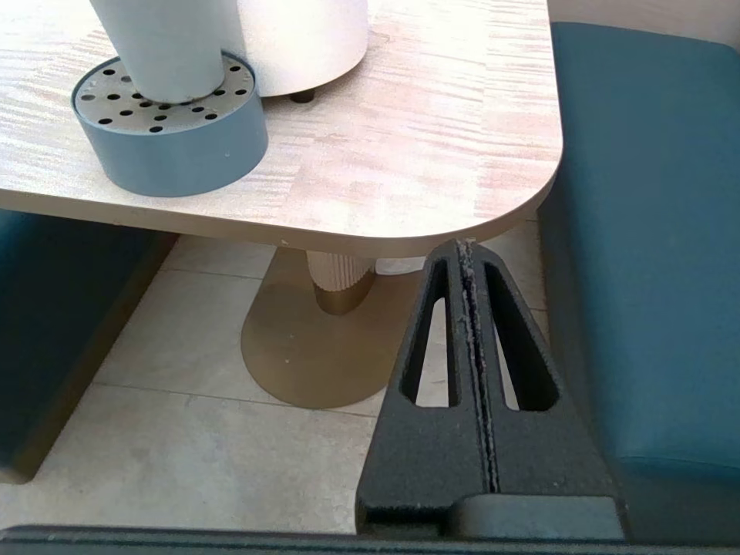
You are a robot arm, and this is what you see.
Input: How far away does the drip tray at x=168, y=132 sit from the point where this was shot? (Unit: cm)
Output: 31.6
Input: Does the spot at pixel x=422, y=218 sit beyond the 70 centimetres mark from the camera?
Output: No
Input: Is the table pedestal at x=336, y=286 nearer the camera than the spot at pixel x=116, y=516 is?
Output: No
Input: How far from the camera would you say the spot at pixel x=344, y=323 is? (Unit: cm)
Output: 109.1
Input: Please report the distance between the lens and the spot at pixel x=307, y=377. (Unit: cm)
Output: 101.1
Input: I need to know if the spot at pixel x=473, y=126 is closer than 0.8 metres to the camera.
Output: Yes
